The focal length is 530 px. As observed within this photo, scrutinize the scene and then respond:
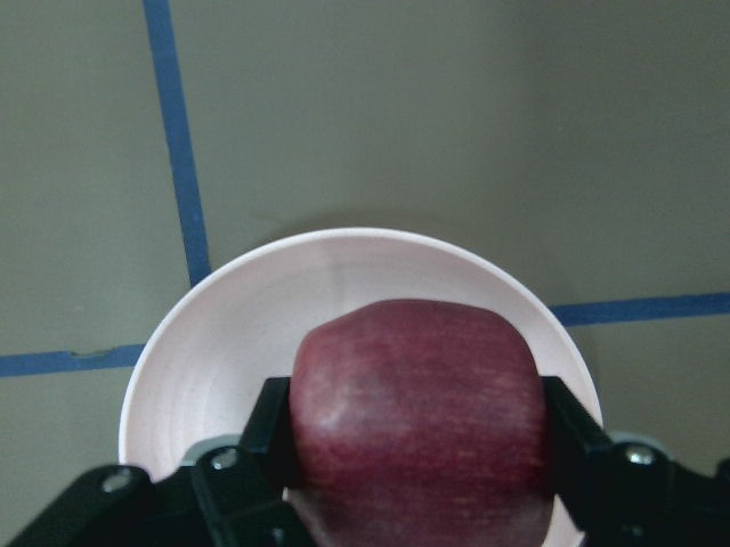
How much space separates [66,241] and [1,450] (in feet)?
0.351

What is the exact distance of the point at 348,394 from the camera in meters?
0.129

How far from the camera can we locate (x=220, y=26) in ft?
0.686

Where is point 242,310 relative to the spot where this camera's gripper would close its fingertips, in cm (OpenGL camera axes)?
(-6.5, 2.3, -5.9)

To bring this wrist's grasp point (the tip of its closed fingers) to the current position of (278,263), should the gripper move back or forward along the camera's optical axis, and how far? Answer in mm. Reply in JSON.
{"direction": "forward", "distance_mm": 47}

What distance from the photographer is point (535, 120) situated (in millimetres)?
216

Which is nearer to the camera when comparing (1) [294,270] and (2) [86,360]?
(1) [294,270]

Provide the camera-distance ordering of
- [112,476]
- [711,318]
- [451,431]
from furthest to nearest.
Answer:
[711,318] → [451,431] → [112,476]

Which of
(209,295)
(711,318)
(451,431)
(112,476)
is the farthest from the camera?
(711,318)

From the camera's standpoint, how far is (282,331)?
22.6 cm

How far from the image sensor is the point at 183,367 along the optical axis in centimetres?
22.0

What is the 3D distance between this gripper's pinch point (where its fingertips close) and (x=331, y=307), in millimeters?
74

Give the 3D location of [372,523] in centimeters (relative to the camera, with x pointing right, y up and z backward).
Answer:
(0.0, -6.0, -12.7)

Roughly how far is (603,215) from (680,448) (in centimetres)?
11.6

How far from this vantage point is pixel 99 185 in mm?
222

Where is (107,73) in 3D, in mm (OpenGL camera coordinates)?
(-107, 79, -213)

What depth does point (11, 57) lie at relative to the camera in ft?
0.694

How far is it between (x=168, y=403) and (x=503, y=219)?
0.160 meters

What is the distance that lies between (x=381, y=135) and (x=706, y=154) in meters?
0.133

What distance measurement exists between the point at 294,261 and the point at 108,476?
11.9cm

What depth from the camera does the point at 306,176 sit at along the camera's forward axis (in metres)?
0.220

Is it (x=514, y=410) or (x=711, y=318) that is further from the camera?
(x=711, y=318)

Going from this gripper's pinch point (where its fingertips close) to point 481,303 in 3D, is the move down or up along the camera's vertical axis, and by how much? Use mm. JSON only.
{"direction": "up", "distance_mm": 26}

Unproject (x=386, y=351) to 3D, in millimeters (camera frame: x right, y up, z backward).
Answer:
(3, -20, -135)

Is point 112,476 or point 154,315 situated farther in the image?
point 154,315

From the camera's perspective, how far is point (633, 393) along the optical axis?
9.42 inches

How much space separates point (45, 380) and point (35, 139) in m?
0.106
